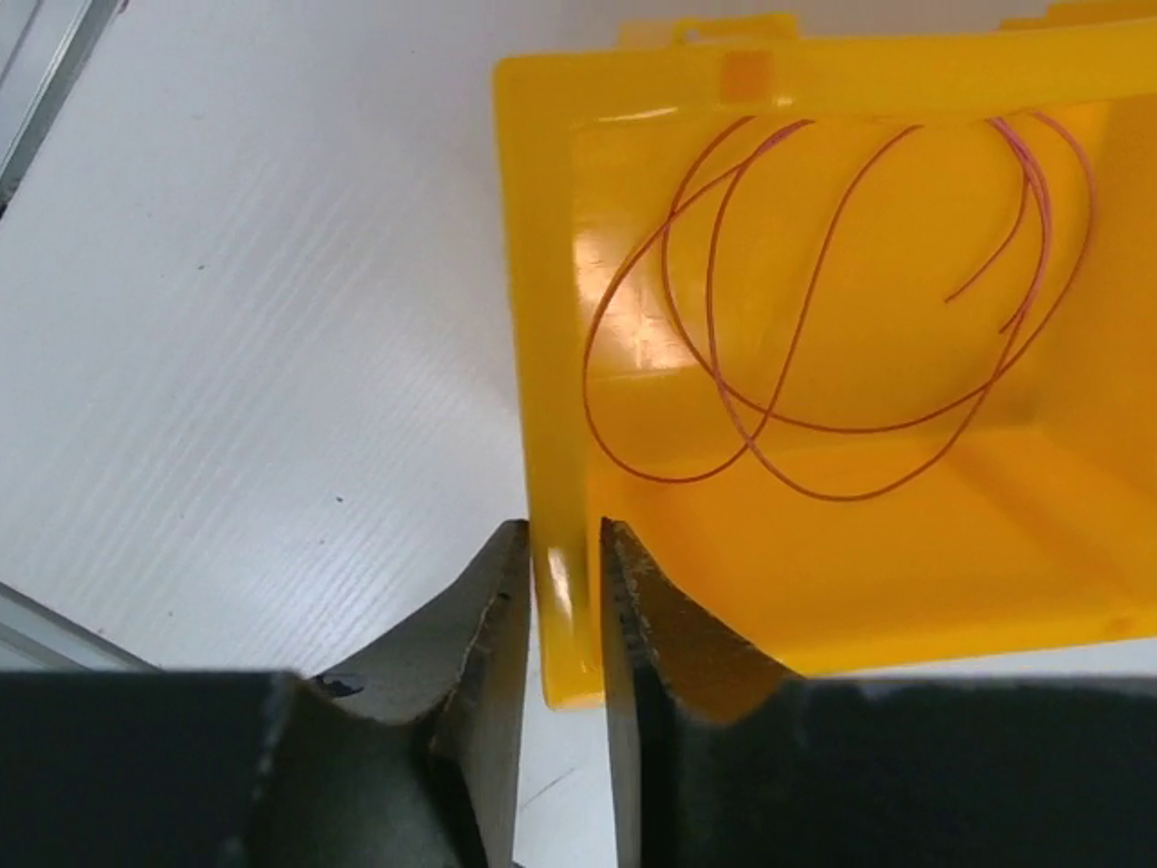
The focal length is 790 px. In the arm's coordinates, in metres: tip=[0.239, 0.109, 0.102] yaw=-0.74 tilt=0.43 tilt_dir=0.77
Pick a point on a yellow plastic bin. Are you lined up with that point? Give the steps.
Yellow plastic bin: at (1024, 550)
Where the gripper would land: (572, 539)
Gap right in the picture ~ 0.110 m
Gap up in the picture ~ -0.026 m
Picture right, in the arm's axes = (cos(yaw), sin(yaw)) = (cos(-0.74), sin(-0.74)) = (0.738, -0.674)
Picture up, in the arm's axes = (-sin(yaw), cos(yaw)) = (0.674, 0.738)
Move = gap right * picture right + gap up * picture up = 0.110 * (0.738, -0.674) + (-0.026) * (0.674, 0.738) = (0.064, -0.093) m
Target = tip + move = (0.239, 0.109) + (0.064, -0.093) = (0.303, 0.016) m
Length of the move = sqrt(0.064**2 + (-0.093)**2) = 0.113 m
Lined up (within 0.02 m)? 0.113 >= 0.02, so no
